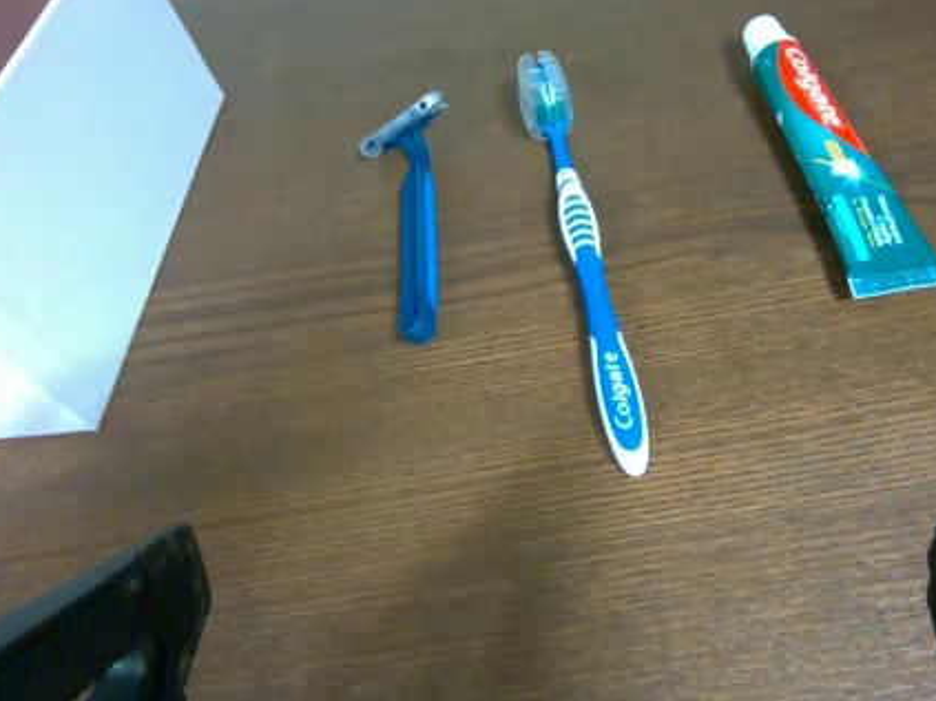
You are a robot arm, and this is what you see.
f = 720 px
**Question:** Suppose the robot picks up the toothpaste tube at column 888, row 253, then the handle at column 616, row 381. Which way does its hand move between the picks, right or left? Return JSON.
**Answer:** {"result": "left"}

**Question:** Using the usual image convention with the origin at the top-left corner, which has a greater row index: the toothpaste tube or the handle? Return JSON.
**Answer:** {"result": "the handle"}

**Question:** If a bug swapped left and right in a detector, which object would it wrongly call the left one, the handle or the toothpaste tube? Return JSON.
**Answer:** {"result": "the toothpaste tube"}

